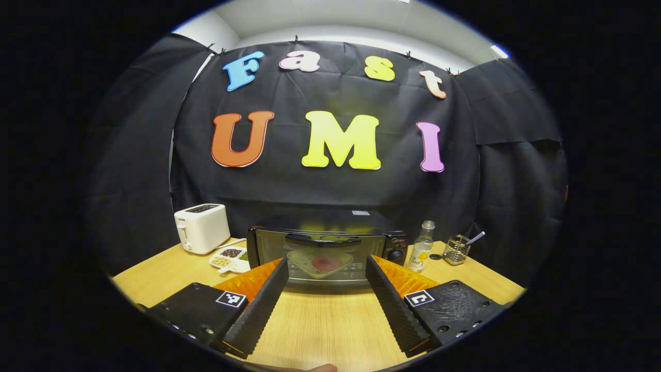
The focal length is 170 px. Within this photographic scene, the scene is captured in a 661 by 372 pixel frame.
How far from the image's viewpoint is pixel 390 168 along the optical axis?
68.1 cm

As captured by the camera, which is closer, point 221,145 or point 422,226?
point 422,226

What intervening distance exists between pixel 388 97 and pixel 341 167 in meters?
0.510

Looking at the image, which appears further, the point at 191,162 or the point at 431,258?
the point at 191,162

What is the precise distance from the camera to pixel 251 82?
61.3cm

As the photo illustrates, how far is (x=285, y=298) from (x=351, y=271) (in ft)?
0.549

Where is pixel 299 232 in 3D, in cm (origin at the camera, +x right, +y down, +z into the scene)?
(-5.2, 9.0, 28.8)

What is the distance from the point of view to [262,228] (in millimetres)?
291

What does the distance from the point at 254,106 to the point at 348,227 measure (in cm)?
72.4

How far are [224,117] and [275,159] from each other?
373 mm

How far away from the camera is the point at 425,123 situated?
0.675 meters

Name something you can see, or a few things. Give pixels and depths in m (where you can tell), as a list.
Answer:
- black box-shaped electric oven [325,253]: 0.300 m
- light wooden table [320,325]

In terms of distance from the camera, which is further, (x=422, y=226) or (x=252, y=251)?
(x=422, y=226)

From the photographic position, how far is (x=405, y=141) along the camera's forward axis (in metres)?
0.684

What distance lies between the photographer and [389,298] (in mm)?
77

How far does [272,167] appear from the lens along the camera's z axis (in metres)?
0.635

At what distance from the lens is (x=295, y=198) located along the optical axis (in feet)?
2.114

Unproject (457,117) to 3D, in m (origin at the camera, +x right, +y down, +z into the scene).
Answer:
(0.762, -0.478, 0.660)
